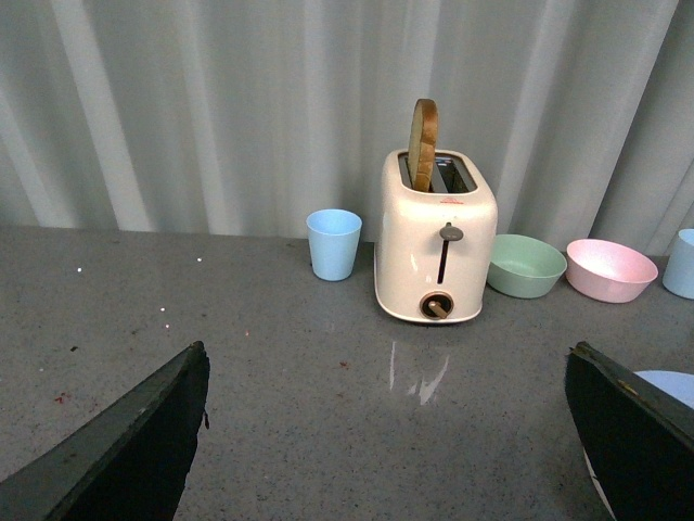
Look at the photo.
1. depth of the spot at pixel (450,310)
roughly 514 millimetres
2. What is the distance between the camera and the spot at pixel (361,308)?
roughly 578 millimetres
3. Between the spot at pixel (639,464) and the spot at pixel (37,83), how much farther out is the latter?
roughly 551 millimetres
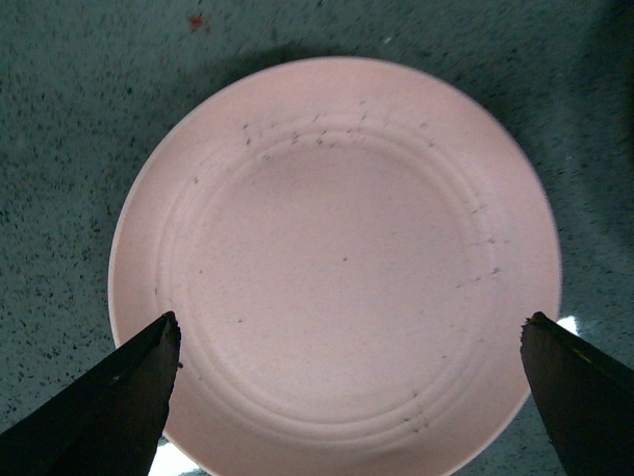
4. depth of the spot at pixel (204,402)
roughly 216 millimetres
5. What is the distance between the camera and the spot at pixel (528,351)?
roughly 99 millimetres
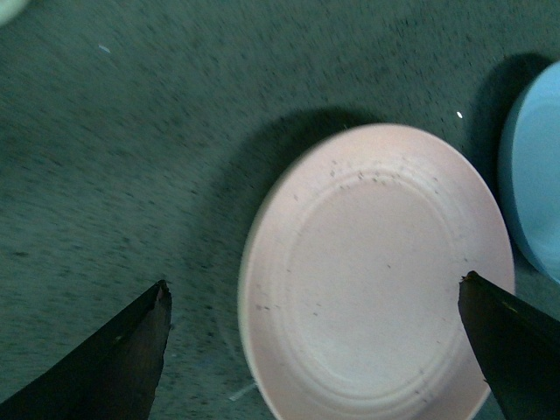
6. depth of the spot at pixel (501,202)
roughly 303 millimetres
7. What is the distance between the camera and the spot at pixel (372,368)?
roughly 246 millimetres
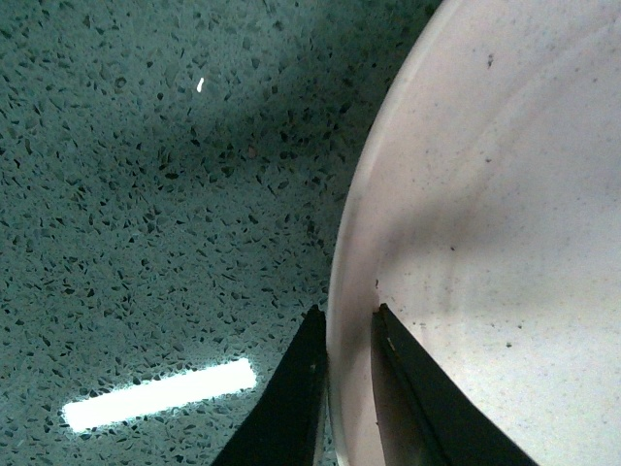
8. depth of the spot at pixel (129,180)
roughly 104 millimetres
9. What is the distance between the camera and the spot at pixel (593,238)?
roughly 106 millimetres
